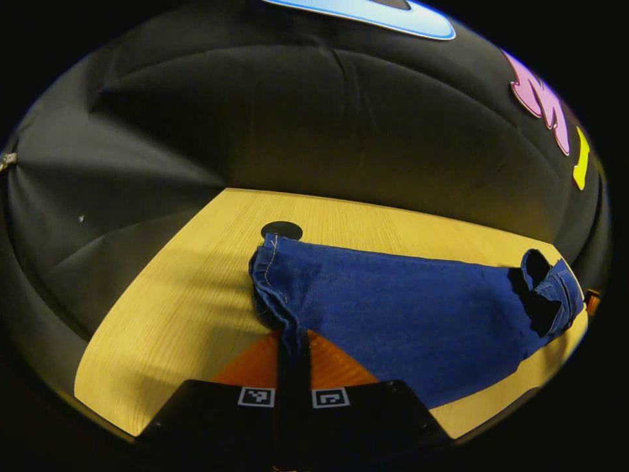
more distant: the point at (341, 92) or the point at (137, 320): The point at (341, 92)
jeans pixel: (401, 315)
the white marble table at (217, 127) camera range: Not visible
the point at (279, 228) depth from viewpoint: 26.2 cm
